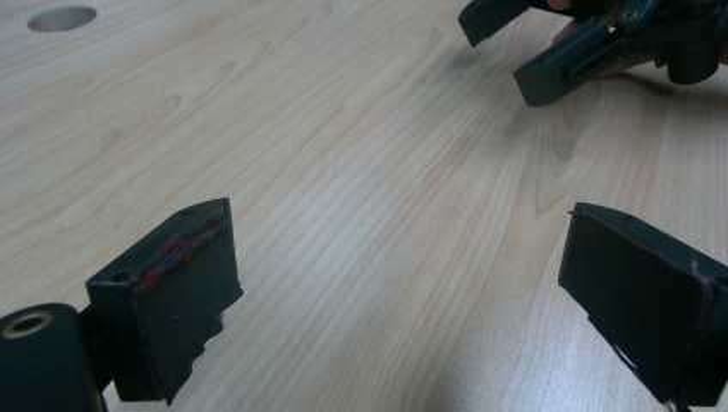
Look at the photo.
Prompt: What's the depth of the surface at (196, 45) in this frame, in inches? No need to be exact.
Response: 11 inches.

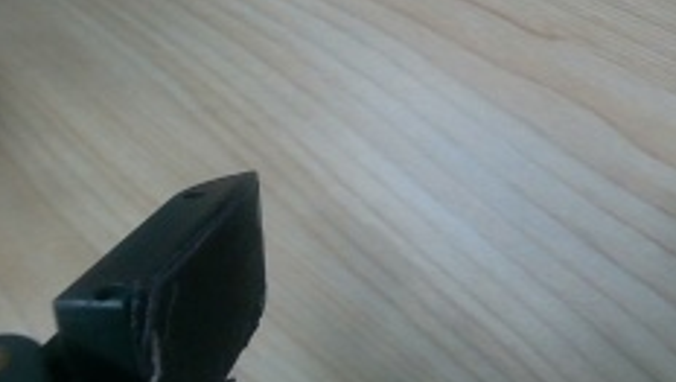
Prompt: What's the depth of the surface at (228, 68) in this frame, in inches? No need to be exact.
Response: 7 inches.

